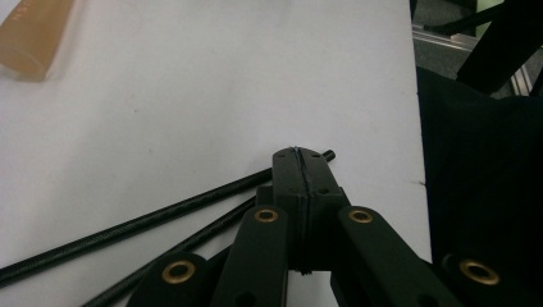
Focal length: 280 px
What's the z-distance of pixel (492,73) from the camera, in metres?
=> 0.348 m
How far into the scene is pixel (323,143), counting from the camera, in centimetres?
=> 12.4 cm
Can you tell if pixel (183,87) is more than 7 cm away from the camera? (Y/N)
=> Y
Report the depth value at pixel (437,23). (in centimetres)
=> 95.4 cm
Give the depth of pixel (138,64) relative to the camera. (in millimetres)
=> 134 mm
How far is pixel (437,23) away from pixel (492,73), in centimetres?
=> 75.8 cm
